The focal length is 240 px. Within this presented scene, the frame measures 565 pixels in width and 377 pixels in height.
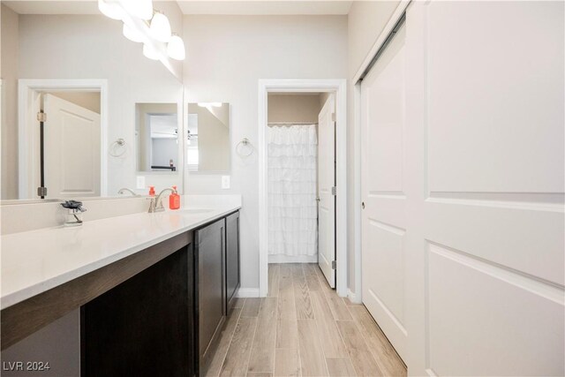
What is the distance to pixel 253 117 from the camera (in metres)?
2.25

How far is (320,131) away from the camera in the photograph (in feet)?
9.83

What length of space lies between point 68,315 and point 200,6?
243cm

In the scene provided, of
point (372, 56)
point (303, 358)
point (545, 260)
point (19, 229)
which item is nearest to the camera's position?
point (545, 260)

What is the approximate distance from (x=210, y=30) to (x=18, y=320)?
8.25ft

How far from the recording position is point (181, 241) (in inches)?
39.5

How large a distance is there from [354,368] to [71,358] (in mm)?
1342

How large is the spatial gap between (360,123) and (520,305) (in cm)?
162

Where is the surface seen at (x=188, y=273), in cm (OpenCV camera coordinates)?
(-41, 37, 106)

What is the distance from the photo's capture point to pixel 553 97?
58 centimetres

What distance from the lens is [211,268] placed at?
4.33 feet

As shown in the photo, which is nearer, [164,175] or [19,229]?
[19,229]

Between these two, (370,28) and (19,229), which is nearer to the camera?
(19,229)

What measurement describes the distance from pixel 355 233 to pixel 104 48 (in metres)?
2.07

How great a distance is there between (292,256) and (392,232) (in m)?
2.03

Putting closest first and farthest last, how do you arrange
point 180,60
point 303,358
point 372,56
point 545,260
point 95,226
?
1. point 545,260
2. point 95,226
3. point 303,358
4. point 372,56
5. point 180,60

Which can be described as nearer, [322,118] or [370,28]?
[370,28]

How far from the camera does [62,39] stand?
1.03 meters

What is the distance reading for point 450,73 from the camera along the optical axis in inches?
35.9

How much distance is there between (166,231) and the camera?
858mm

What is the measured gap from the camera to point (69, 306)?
1.61 feet

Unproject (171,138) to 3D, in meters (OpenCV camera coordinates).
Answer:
(-0.96, -0.44, 2.10)

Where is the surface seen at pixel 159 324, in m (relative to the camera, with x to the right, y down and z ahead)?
(-0.54, 0.60, 1.07)
